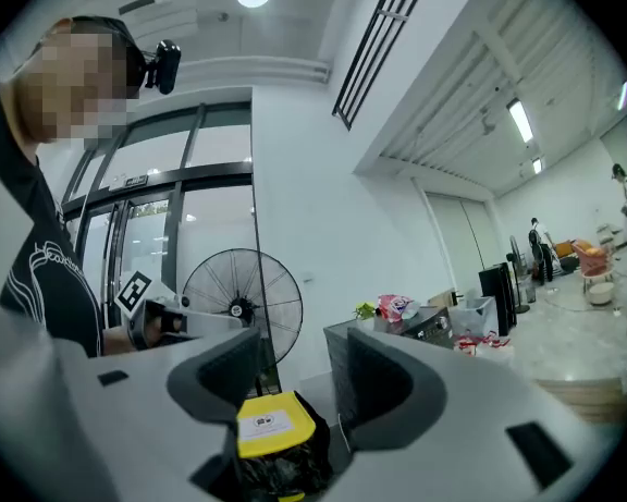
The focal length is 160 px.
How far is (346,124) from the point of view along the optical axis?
2045mm

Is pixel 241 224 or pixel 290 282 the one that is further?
pixel 241 224

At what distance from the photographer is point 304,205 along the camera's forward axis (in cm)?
157.4

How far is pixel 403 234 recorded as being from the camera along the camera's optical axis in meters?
1.839

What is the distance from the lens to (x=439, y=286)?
180.0 centimetres

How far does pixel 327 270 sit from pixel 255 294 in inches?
26.98

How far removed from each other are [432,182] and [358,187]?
5.842 ft

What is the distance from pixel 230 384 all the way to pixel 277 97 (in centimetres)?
332.3

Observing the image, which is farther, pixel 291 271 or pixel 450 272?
pixel 450 272

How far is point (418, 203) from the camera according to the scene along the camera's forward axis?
2.139m

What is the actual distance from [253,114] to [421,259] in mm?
2936

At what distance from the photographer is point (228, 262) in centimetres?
96.8

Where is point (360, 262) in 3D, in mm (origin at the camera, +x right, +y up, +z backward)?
(460, -116, -1568)

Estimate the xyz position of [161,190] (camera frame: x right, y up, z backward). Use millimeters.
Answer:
(-1846, 752, -1469)

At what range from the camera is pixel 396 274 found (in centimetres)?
165.0

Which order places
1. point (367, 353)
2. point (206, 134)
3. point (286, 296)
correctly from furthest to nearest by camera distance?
point (206, 134)
point (286, 296)
point (367, 353)

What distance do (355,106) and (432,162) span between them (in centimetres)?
159.5

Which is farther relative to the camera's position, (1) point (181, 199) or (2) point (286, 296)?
(1) point (181, 199)

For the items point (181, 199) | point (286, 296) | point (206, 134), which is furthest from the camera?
point (206, 134)

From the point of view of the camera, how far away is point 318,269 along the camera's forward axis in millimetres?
1436

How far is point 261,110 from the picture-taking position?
1.869 meters

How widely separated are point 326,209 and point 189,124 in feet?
8.998

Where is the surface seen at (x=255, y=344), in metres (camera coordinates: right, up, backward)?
(-0.033, -0.054, -0.083)
